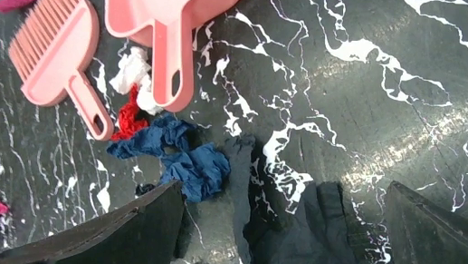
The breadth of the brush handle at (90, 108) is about 24 millimetres.
